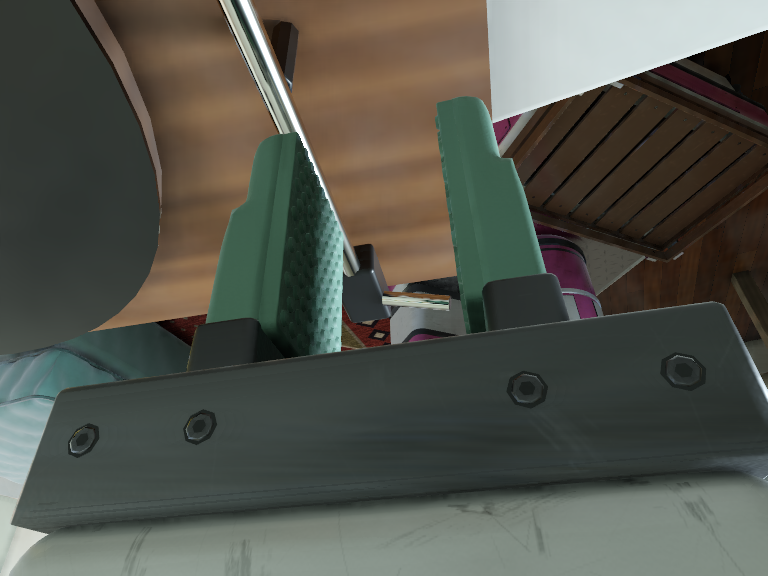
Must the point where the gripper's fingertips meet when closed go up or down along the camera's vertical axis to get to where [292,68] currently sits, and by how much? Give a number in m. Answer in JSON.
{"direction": "up", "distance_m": 0.033}

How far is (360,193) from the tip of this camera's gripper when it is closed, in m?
0.08

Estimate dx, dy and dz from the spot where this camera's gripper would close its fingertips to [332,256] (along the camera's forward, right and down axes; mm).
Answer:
(-1, -13, 20)

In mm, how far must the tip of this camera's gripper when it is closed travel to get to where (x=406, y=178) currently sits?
78

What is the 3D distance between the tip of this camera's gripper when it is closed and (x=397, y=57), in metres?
0.06

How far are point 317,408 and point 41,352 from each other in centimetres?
173.3

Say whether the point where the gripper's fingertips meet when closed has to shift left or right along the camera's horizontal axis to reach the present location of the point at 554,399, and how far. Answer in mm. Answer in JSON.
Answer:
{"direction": "right", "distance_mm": 20}

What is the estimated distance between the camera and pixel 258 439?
2.61 inches

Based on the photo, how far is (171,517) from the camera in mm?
66

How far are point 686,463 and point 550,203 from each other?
1.11 meters

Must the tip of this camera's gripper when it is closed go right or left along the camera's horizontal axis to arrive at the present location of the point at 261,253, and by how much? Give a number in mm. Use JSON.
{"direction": "left", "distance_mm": 22}

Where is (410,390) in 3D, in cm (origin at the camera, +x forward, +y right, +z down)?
(6.6, 0.3, 1.3)

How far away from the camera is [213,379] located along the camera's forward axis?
73mm

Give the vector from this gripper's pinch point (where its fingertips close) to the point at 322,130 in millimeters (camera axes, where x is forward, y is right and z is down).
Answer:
(56, -22, -29)

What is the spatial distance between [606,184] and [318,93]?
1019 millimetres

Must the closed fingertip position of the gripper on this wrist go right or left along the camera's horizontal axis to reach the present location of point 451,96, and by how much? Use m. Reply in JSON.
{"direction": "right", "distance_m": 0.023}

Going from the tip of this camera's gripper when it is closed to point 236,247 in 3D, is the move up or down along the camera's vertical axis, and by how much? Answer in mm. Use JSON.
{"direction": "down", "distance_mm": 20}

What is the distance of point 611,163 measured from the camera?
1.01 metres

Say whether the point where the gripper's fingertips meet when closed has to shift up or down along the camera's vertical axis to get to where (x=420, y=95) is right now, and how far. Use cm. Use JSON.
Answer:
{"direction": "up", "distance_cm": 3.8}

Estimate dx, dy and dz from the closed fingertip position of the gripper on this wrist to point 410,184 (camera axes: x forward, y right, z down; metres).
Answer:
(0.078, 0.011, -0.014)
